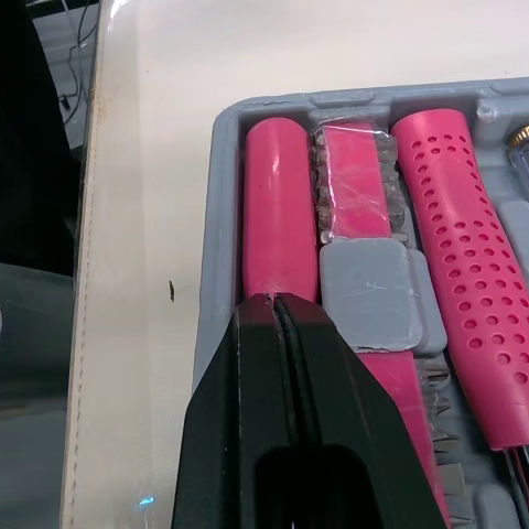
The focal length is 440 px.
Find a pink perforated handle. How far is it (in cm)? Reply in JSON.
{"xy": [497, 342], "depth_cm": 9.9}
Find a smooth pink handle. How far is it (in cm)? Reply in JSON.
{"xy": [279, 248], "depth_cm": 11.6}
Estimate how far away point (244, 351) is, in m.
0.070
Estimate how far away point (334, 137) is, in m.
0.138
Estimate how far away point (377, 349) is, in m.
0.103
